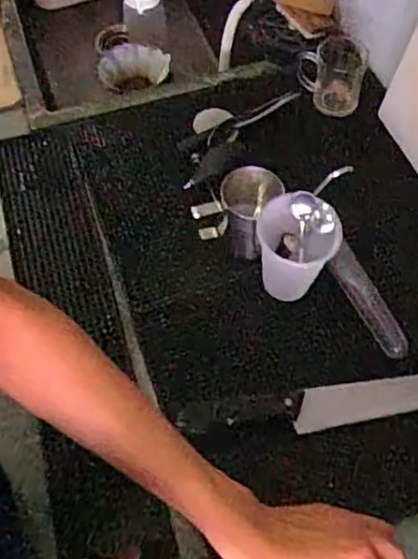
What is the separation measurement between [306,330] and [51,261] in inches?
12.53

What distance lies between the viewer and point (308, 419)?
657 millimetres

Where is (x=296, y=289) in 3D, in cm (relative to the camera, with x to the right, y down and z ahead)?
(9.6, 1.1, 67.5)

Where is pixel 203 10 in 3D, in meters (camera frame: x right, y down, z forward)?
(-0.015, -0.550, 1.213)

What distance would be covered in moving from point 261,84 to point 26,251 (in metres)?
0.40

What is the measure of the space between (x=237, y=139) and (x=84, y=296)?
0.964 feet

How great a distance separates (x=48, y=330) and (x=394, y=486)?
37.7 cm

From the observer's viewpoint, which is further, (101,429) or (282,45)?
(282,45)

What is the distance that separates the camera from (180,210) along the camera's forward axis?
77.4cm

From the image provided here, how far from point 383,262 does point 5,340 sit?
443 millimetres

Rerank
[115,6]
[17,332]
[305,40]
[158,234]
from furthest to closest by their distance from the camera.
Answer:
[115,6] → [305,40] → [158,234] → [17,332]

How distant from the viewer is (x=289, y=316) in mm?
715

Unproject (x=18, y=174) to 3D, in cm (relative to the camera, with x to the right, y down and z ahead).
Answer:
(-24.6, -13.7, 81.9)

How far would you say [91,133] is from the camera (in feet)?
2.76

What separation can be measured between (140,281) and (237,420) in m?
0.20

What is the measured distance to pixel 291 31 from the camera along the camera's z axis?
915mm

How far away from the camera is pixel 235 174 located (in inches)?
28.20

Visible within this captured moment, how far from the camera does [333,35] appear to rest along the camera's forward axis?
86.0 cm

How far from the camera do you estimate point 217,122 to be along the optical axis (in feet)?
2.78

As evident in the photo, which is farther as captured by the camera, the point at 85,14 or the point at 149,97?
the point at 85,14

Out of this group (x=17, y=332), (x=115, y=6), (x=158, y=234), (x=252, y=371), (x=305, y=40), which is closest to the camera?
(x=17, y=332)

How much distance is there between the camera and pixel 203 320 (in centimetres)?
72.7

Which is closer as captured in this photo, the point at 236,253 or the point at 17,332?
the point at 17,332
